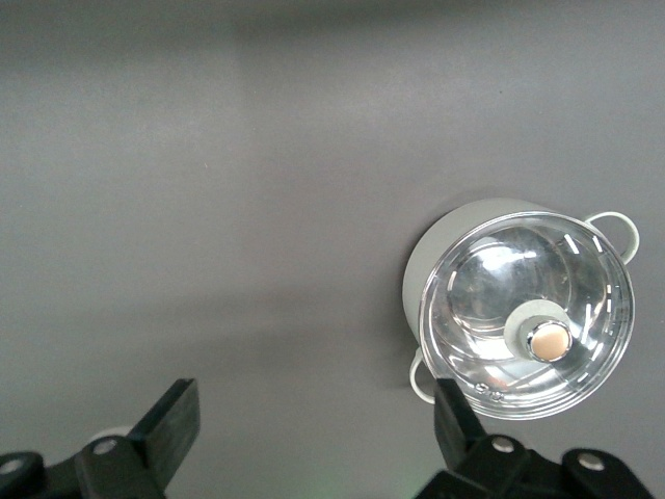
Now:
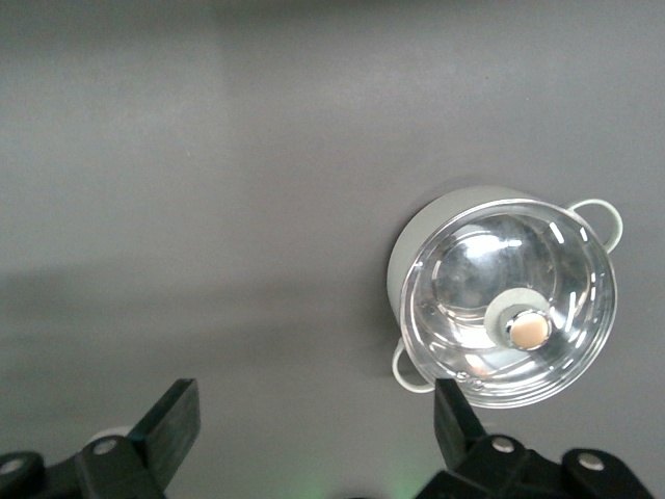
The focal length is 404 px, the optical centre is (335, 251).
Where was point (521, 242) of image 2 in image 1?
[536, 254]
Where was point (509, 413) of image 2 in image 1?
[529, 424]
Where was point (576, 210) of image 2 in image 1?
[592, 222]
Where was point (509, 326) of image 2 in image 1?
[530, 338]
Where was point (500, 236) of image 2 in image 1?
[516, 248]
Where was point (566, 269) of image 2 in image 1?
[581, 281]
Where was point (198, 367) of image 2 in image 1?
[212, 378]
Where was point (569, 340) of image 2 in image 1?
[587, 351]
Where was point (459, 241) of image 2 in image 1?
[475, 253]
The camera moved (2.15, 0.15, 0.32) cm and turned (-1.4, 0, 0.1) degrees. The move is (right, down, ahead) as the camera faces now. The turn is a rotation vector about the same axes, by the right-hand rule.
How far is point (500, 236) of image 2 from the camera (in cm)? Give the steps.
In image 1: (516, 248)
Lens distortion: small
Without the rotation = (516, 248) rotated by (1.4, 0, -0.1) degrees = (516, 238)
Disparity in x = 516 − 500 = 16 px
Pixels from centre = 516 − 335 = 181 px
Depth = (focal length × move right − pixels from centre × move ahead) / disparity = (404 × 2.15 − 181 × 0.32) / 16 = (868.6 − 57.92) / 16 = 810.68 / 16 = 50.7 cm
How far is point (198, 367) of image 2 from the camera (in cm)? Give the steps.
In image 1: (212, 378)
Lens distortion: small
Without the rotation = (212, 378) rotated by (1.4, 0, -0.1) degrees = (213, 367)
Disparity in x = 213 − 198 = 15 px
Pixels from centre = 213 − 335 = -122 px
Depth = (focal length × move right − pixels from centre × move ahead) / disparity = (404 × 2.15 − (-122) × 0.32) / 15 = (868.6 − (-39.04)) / 15 = 907.64 / 15 = 60.5 cm
